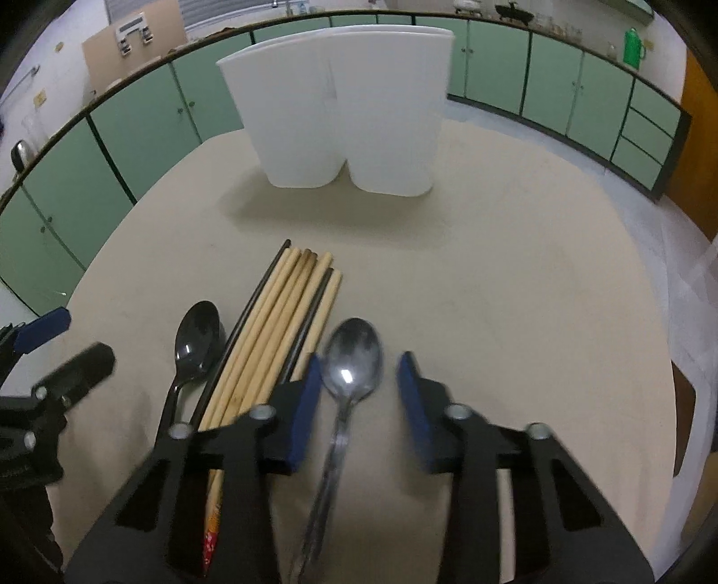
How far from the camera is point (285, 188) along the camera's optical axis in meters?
0.215

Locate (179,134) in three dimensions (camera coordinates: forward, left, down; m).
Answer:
(0.938, 0.864, -0.763)

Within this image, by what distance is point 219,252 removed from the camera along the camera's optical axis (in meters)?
0.180

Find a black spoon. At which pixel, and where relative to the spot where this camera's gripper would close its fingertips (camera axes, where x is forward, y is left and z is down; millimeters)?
[198,337], offset (1, 90, -13)

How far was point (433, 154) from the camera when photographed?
17.2 centimetres

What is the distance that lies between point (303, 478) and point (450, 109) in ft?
6.983

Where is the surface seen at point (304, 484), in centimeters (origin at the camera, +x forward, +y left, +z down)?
(9.7, 2.4, 8.3)

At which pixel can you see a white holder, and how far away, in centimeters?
(341, 112), 14.5 centimeters

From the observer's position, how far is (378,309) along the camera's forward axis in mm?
143

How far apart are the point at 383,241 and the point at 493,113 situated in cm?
213.0

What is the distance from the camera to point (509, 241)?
161 millimetres

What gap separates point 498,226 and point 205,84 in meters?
1.437

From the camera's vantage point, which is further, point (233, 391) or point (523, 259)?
point (523, 259)

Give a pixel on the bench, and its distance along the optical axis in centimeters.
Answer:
(516,292), 14.0 centimeters

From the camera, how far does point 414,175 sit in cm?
18.1

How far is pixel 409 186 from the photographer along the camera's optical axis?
0.188m

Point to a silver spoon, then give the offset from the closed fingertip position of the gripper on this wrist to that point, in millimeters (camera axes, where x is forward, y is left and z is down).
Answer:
(352, 355), offset (-8, 4, -9)

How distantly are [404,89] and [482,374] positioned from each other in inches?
6.08

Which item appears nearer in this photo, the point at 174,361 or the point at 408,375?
the point at 408,375

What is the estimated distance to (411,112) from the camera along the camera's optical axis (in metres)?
0.134

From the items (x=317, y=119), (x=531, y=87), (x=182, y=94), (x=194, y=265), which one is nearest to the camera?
(x=317, y=119)
